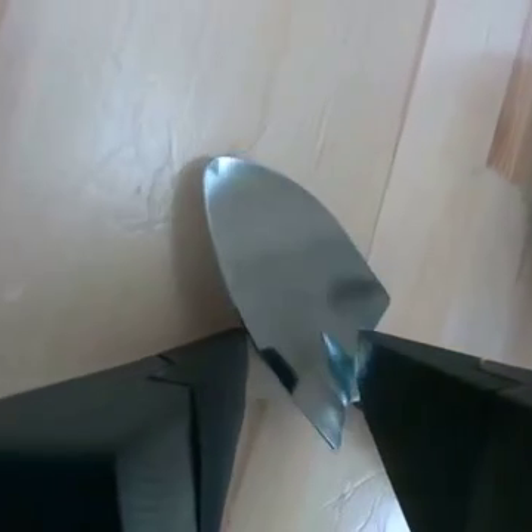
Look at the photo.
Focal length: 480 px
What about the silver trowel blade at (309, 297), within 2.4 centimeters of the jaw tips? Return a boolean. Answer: true
